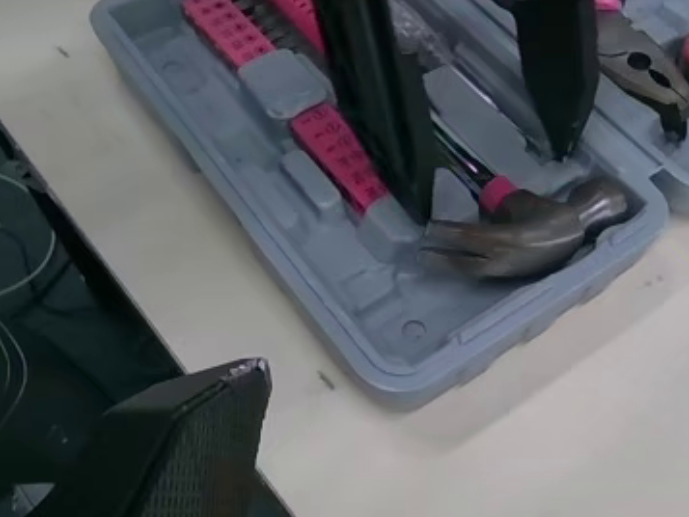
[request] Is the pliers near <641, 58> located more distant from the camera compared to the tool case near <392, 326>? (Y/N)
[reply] Y
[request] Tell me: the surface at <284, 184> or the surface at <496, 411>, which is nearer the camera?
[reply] The surface at <496, 411>
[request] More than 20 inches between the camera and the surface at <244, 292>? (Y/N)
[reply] N
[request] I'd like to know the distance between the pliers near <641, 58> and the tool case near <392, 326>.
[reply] ~5.9 inches
